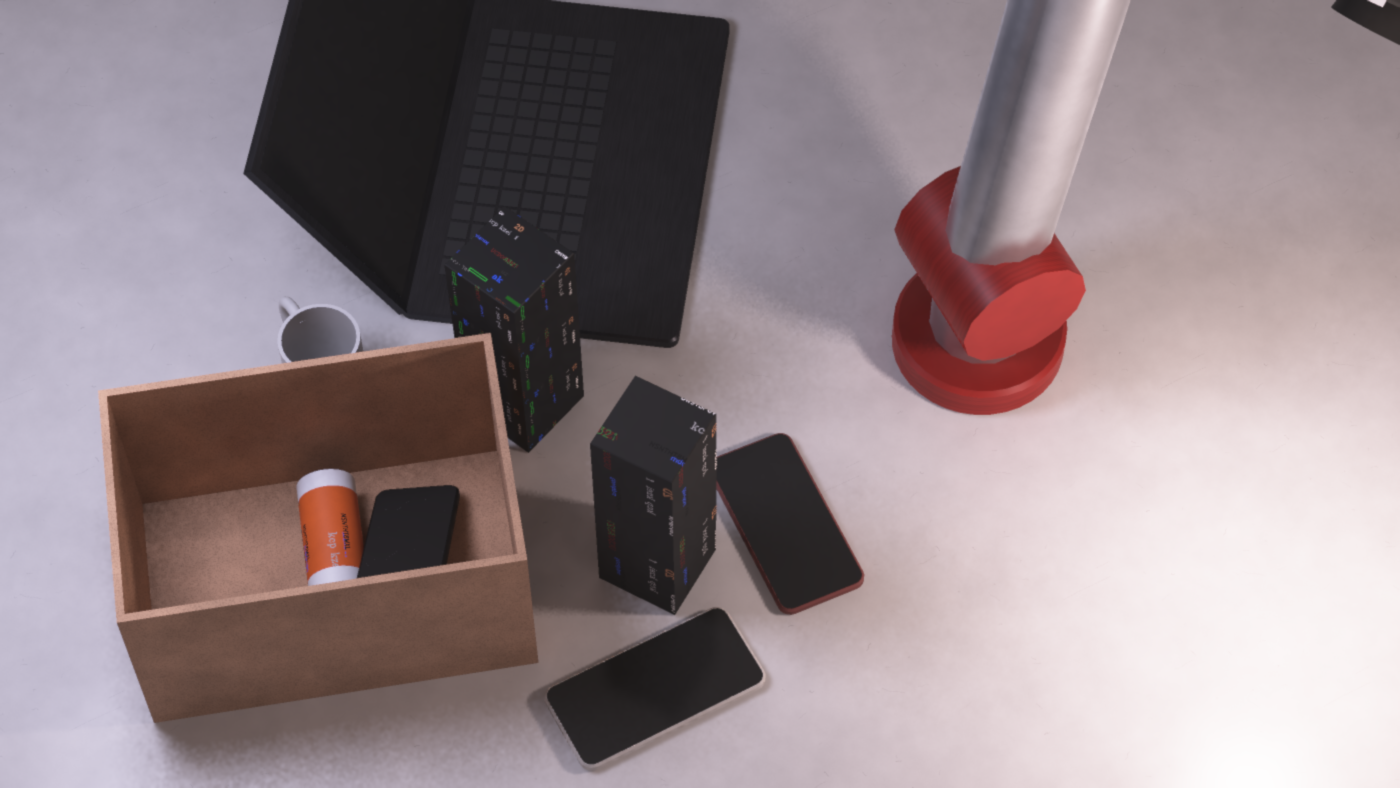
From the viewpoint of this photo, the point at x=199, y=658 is 2.23 meters away.
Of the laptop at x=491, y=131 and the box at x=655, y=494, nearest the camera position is the box.
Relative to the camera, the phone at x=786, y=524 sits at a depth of 2.39 meters.
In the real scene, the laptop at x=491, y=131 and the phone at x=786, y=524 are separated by 0.46 meters, point to point.
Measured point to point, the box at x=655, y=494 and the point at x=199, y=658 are 0.36 meters apart.
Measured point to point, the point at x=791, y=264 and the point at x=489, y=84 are 0.32 meters apart.
